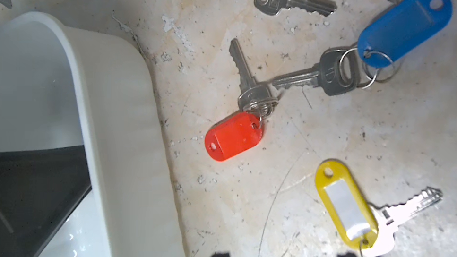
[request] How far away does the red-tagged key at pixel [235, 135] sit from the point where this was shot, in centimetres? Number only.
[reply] 20.8
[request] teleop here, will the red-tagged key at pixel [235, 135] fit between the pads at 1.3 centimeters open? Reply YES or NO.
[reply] NO.
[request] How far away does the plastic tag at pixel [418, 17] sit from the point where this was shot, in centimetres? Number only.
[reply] 15.5
